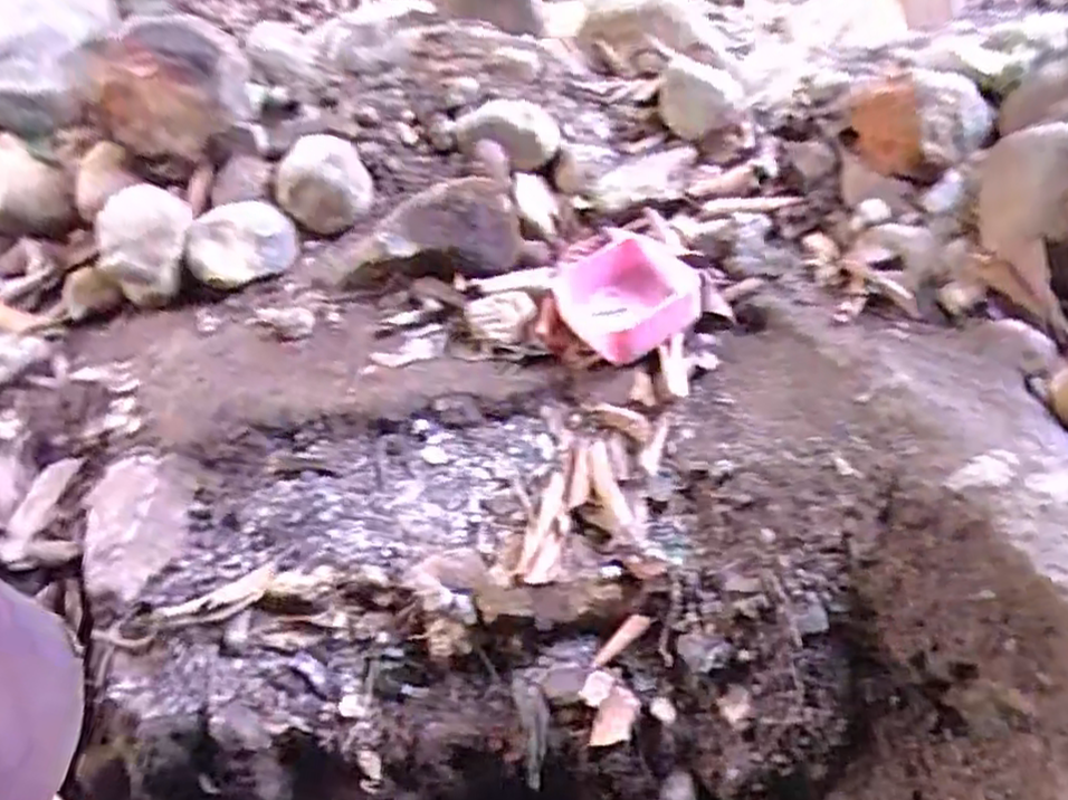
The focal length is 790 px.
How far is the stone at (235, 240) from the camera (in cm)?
89.5
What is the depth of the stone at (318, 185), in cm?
92.3
